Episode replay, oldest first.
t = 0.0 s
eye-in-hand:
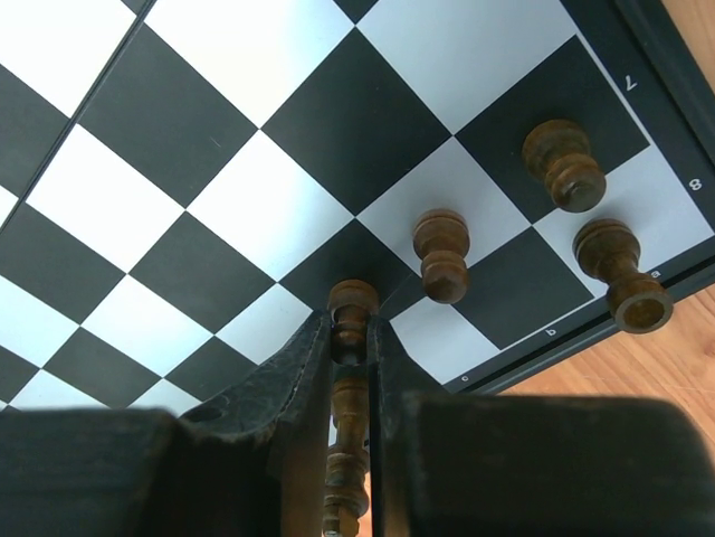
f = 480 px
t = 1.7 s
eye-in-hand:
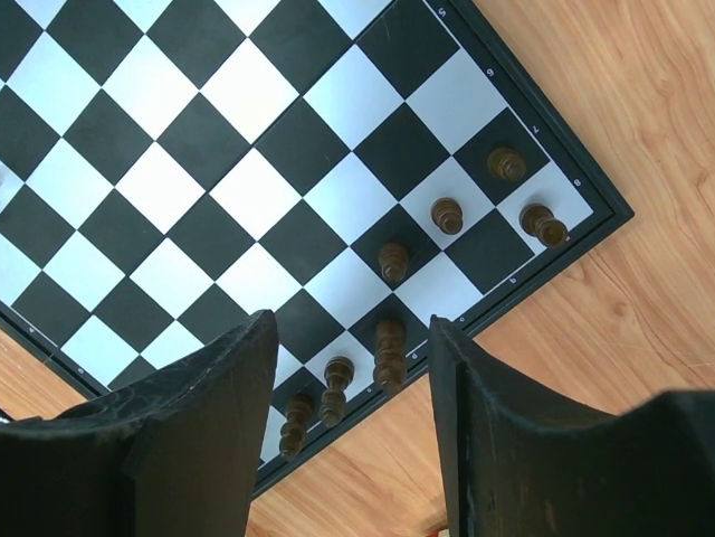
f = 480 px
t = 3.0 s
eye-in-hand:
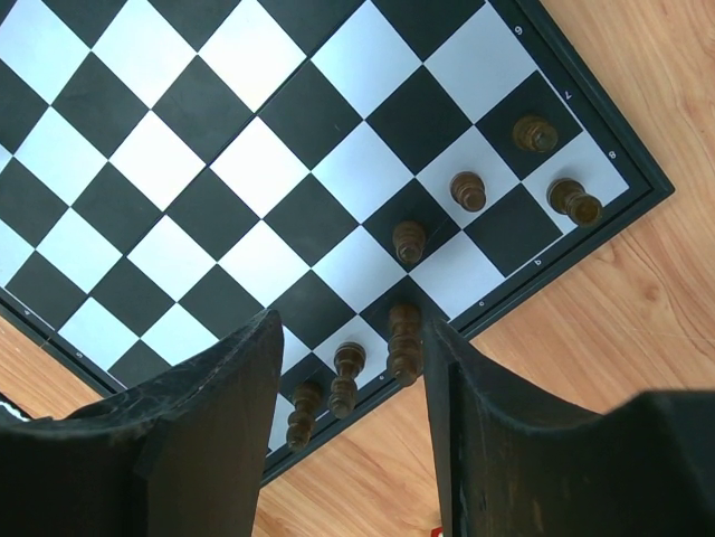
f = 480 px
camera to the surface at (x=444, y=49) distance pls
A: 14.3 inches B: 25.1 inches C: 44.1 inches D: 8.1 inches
D
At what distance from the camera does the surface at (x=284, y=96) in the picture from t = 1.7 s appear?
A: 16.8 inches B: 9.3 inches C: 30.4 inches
B
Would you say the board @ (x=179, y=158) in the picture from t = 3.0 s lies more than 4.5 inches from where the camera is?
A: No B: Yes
B
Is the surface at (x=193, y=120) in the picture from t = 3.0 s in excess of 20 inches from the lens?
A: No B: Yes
A
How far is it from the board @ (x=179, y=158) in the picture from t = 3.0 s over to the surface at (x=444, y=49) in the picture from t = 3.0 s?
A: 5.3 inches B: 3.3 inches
A
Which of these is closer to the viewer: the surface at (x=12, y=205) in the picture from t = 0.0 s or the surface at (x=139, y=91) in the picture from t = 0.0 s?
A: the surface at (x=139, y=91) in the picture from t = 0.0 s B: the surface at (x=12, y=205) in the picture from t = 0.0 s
A
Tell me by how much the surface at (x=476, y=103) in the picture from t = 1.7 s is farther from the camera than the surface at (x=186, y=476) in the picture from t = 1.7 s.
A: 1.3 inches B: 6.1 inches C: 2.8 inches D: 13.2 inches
B
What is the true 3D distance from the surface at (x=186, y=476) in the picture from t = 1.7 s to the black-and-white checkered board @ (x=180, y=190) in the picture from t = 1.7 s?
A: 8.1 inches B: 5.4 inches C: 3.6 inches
A
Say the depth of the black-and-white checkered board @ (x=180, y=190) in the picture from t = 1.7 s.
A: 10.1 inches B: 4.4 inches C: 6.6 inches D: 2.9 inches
A
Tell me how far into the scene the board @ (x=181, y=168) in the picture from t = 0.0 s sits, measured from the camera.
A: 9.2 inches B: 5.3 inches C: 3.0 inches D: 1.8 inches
B
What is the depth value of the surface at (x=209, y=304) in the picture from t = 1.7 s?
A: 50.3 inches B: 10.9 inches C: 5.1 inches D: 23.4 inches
B
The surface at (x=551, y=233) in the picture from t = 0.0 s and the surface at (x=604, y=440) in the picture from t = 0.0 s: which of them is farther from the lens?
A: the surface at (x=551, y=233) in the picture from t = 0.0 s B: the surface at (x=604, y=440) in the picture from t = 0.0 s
A
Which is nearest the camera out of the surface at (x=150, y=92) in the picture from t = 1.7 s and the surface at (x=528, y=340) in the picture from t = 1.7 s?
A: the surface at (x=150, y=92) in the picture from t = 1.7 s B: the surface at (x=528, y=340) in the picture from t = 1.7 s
A
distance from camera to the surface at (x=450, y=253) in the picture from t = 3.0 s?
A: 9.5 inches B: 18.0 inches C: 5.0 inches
A
